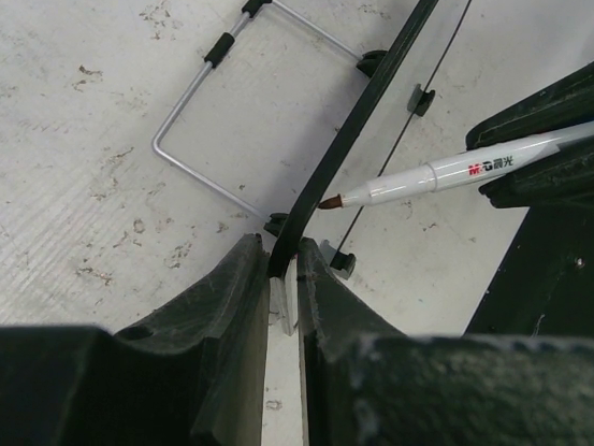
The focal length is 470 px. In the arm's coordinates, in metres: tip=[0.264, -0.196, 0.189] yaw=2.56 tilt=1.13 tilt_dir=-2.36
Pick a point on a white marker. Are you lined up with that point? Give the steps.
White marker: at (477, 166)
Spot straight below the gripper: (186, 267)
Error right in the image ≈ 0.050 m
Error up in the image ≈ 0.024 m
Image right, in the arm's axes = (cos(yaw), sin(yaw)) = (cos(2.56), sin(2.56)) = (-0.836, 0.549)
Image up, in the arm's axes = (-sin(yaw), cos(yaw)) = (-0.549, -0.836)
Move = error right * image right + error up * image up = 0.050 * (-0.836, 0.549) + 0.024 * (-0.549, -0.836) = (-0.055, 0.007) m
Target = tip + move = (0.264, -0.196) + (-0.055, 0.007) = (0.209, -0.189) m
Distance to move = sqrt((-0.055)^2 + 0.007^2) = 0.055 m
Lined up (within 0.02 m)? 0.055 >= 0.02, so no
